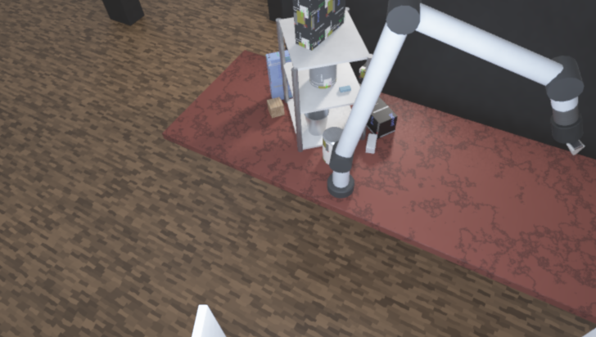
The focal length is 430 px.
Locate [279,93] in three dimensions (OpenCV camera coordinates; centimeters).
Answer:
(-6.7, -27.1, 154.5)

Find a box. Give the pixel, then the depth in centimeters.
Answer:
[318, 4], 111.2 centimeters

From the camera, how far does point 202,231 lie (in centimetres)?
204.7

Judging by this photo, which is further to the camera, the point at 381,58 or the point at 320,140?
the point at 320,140

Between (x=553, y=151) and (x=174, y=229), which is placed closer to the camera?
(x=553, y=151)

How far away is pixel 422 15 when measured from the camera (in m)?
0.80

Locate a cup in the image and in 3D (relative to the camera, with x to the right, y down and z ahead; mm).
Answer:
(317, 125), at (63, -140, 1388)

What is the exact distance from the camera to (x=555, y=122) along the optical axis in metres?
0.93

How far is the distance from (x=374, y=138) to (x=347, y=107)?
0.18 metres

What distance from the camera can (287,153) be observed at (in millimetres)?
1409

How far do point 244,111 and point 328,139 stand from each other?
39.9cm

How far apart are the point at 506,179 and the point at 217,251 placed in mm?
1262

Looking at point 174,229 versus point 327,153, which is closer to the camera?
point 327,153

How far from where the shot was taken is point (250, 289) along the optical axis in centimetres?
185.6

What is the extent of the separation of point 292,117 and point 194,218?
2.877 feet

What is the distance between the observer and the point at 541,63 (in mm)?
824

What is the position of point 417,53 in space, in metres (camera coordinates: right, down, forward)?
(0.496, -0.476, 1.760)

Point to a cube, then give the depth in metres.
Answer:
[275, 107], 1.480 metres

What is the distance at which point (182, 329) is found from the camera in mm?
1765

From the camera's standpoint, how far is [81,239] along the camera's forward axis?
6.742 ft
